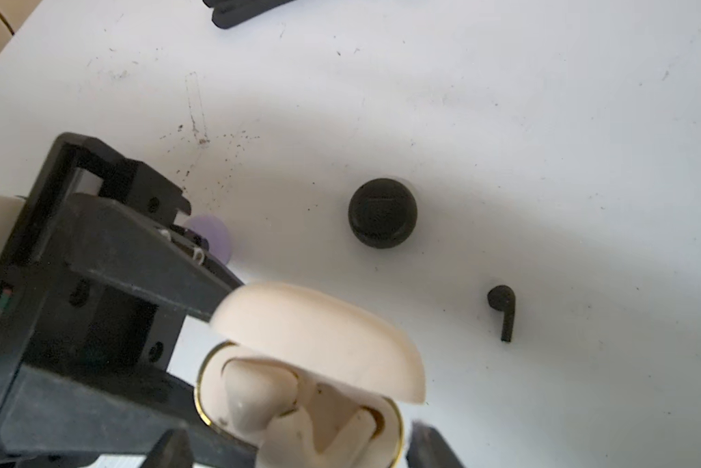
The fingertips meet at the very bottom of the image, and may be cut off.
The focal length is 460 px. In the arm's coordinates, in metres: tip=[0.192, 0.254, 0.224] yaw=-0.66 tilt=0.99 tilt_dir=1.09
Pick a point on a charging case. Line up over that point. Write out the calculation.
Charging case: at (335, 335)
Going straight down, the gripper lands at: (308, 455)
Gap right in the image: about 0.010 m
Gap up in the image: about 0.022 m
Image right, in the arm's axes = (cos(yaw), sin(yaw)) = (cos(-0.66), sin(-0.66)) = (0.790, -0.613)
Image up, in the arm's axes = (-sin(yaw), cos(yaw)) = (0.613, 0.790)
Move = gap right * image right + gap up * image up = 0.010 * (0.790, -0.613) + 0.022 * (0.613, 0.790) = (0.021, 0.011) m
Goal = tip + move = (0.192, 0.254) + (0.021, 0.011) = (0.213, 0.265) m
Length of the move = sqrt(0.021^2 + 0.011^2) = 0.024 m
Lined up before moving (within 0.02 m)? 0.024 >= 0.02, so no
